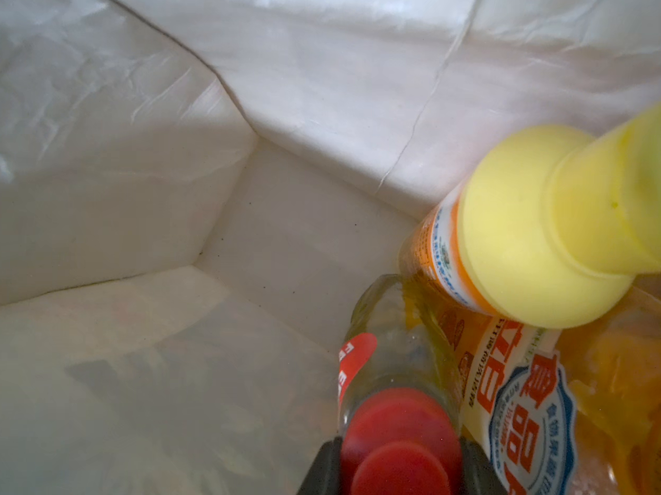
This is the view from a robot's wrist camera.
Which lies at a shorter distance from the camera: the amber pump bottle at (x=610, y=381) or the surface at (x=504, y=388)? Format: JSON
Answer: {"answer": "amber pump bottle at (x=610, y=381)"}
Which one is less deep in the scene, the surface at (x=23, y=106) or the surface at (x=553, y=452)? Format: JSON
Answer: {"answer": "surface at (x=553, y=452)"}
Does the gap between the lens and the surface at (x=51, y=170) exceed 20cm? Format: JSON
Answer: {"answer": false}
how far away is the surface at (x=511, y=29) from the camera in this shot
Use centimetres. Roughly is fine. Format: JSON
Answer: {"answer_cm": 8}
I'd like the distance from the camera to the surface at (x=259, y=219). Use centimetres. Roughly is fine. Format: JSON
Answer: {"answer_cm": 28}
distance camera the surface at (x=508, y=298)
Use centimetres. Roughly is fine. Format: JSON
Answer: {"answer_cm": 9}
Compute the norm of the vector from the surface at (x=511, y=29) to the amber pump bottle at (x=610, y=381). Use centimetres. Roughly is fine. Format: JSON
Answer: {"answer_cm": 9}
